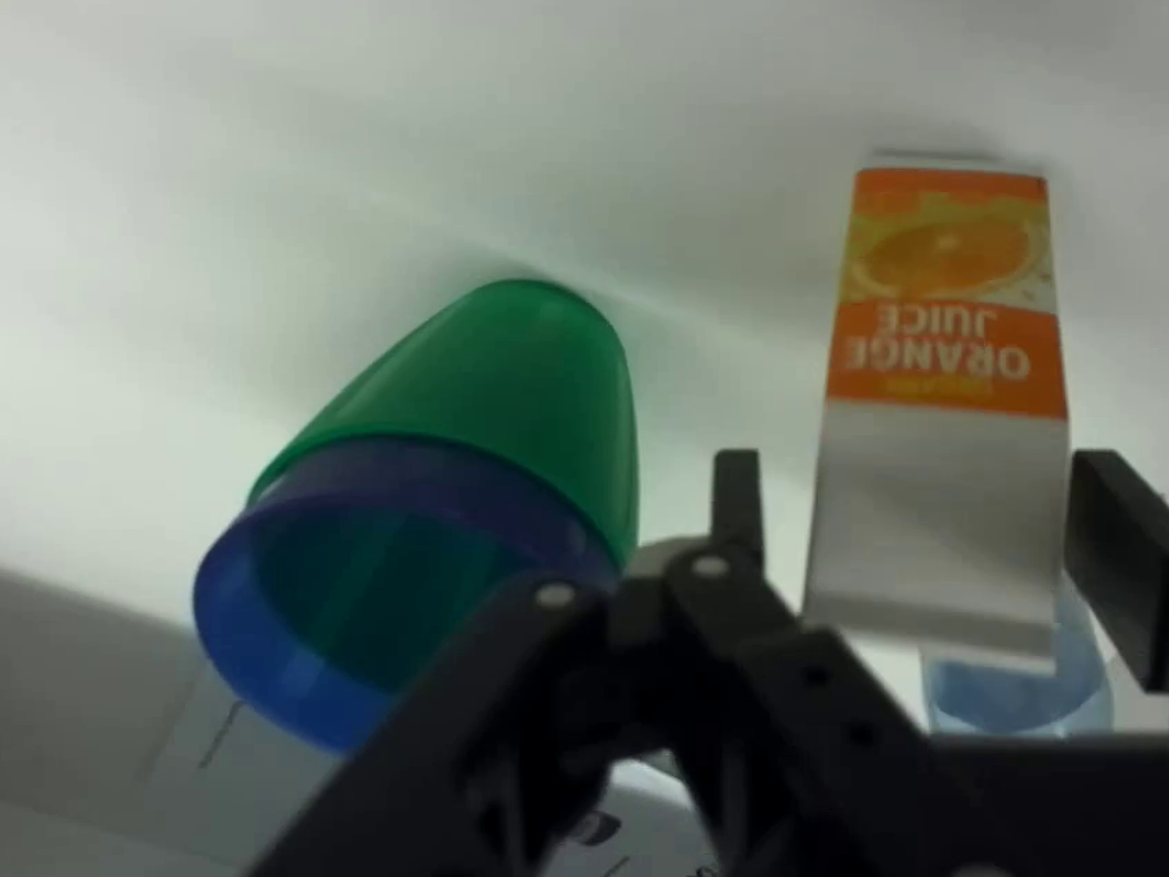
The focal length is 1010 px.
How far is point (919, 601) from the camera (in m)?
0.15
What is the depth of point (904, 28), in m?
0.20
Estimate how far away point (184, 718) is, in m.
0.36
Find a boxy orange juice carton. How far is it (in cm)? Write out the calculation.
Location: (943, 460)
Edges: (827, 398), (1065, 421)
Size in the image = √((1065 - 827)² + (421 - 398)²) = 239 px
True size ≈ 3.7 cm
Depth = focal length · true size / size in the image = 1010 · 3.7 / 239 = 15.6 cm
